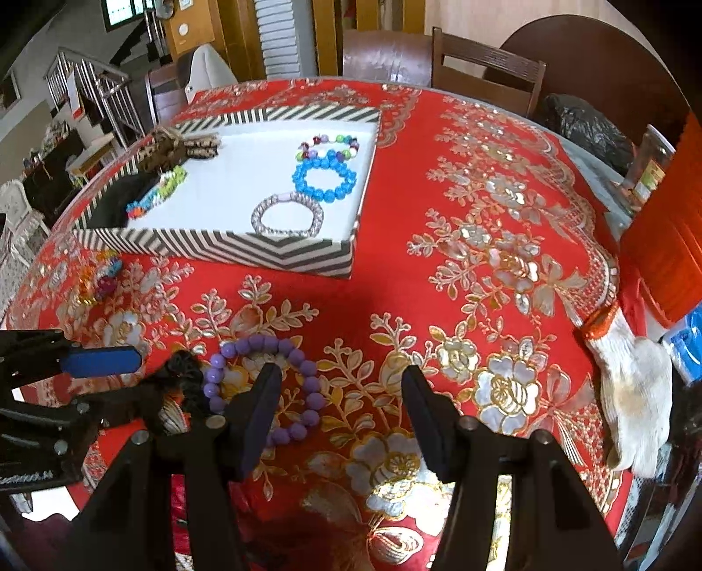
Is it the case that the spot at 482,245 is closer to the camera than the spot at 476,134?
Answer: Yep
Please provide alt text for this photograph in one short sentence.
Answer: Black gripper jaws are positioned over a red floral tablecloth with a purple beaded bracelet, near a striped box of accessories.
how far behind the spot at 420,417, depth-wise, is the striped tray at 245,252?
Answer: 0.075 m
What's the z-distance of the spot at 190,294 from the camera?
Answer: 0.175 m
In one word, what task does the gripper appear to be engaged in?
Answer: Sorting
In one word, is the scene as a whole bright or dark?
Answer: Bright
